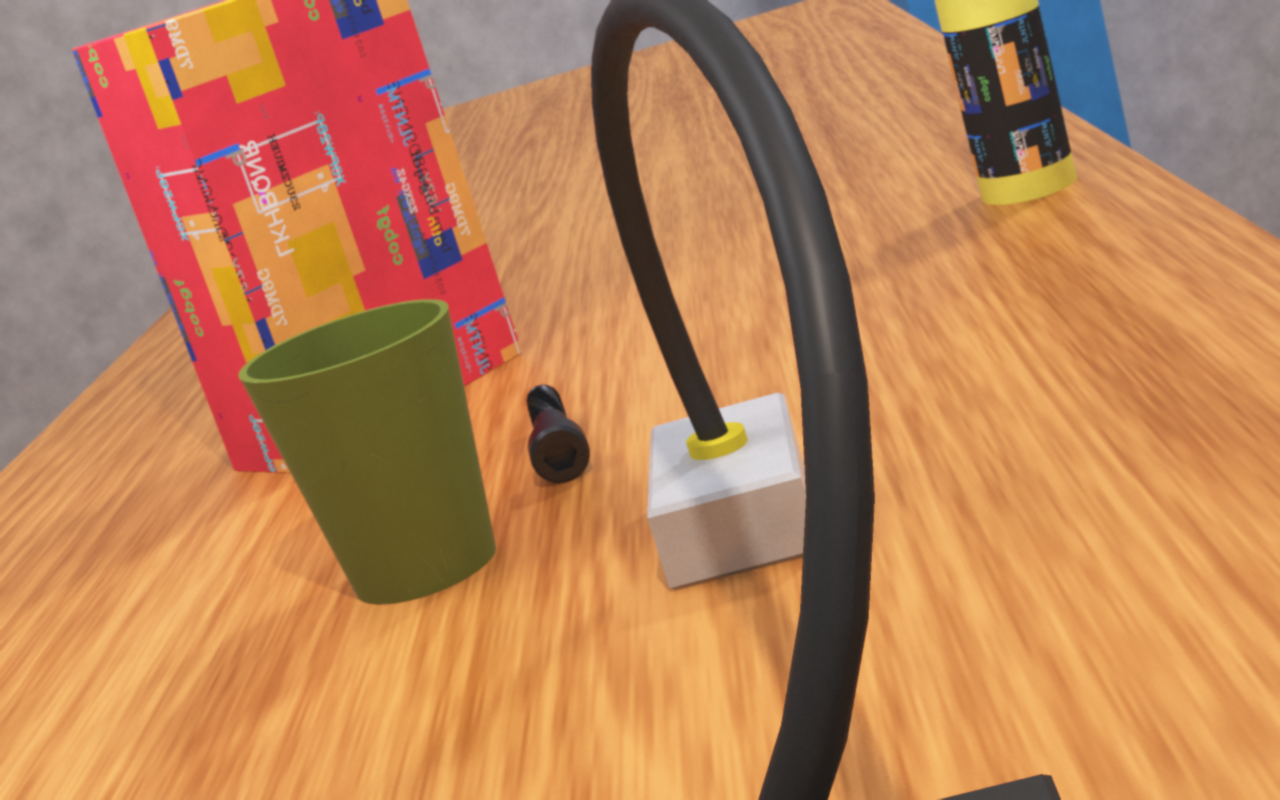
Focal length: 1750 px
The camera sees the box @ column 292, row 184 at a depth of 83 centimetres.
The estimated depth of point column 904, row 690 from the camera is 47 centimetres.
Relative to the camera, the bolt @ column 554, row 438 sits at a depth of 71 centimetres.
